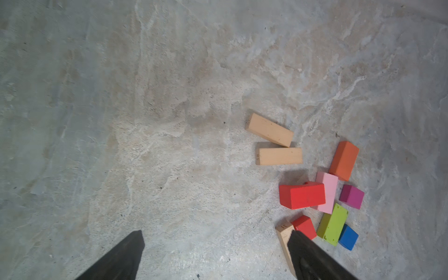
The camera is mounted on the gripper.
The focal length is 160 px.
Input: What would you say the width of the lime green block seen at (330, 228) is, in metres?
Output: Approximately 0.035 meters
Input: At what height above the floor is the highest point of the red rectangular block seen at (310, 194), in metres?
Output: Approximately 0.028 meters
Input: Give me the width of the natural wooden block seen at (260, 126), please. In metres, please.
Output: Approximately 0.027 meters
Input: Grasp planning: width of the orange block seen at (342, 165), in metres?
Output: Approximately 0.035 meters
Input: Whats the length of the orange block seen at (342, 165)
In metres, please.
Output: Approximately 0.062 meters
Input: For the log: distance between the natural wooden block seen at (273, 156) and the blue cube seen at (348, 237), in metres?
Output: Approximately 0.187 meters
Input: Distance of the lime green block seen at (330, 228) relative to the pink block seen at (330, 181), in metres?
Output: Approximately 0.072 meters
